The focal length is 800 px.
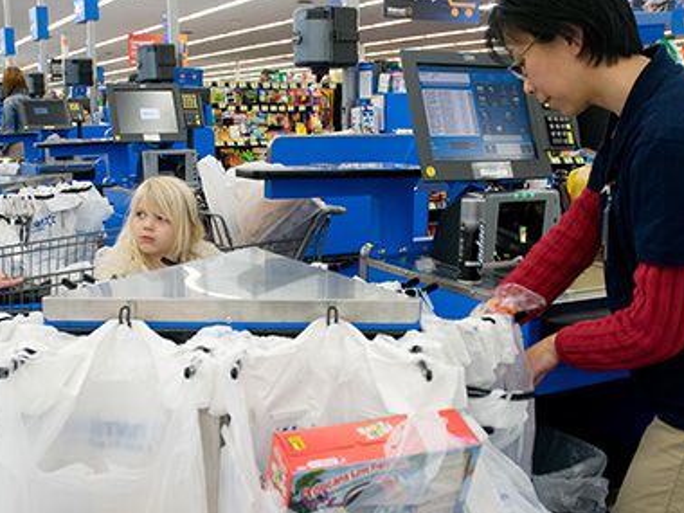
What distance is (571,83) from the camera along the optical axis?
4.92 ft

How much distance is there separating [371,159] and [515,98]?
27.4 inches

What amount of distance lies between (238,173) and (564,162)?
11.7ft

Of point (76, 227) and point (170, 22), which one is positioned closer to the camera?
point (76, 227)

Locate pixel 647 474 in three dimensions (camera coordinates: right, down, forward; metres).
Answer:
(0.58, 0.42, 1.58)

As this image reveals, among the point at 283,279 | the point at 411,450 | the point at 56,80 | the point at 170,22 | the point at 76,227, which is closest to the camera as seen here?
the point at 411,450

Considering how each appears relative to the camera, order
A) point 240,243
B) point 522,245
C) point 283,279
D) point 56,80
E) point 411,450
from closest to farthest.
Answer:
1. point 411,450
2. point 283,279
3. point 522,245
4. point 240,243
5. point 56,80

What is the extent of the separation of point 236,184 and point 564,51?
57.9 inches

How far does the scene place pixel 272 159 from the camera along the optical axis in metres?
2.85

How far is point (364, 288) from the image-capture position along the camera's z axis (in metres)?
1.30

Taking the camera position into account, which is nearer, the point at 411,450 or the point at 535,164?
the point at 411,450

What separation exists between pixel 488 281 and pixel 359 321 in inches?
37.2

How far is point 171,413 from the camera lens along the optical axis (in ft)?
3.45

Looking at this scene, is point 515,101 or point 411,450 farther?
point 515,101

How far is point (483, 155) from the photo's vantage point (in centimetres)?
225

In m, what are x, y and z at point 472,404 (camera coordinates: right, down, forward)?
(0.20, 0.22, 1.24)

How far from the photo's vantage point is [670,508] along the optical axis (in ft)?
5.12

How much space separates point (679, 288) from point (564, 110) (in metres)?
0.42

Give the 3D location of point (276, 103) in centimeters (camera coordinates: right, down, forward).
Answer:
(-89, -207, 1078)

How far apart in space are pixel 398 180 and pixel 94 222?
170 cm

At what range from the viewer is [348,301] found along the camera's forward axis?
1202 mm

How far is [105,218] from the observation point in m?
3.64

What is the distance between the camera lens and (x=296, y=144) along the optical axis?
2834mm
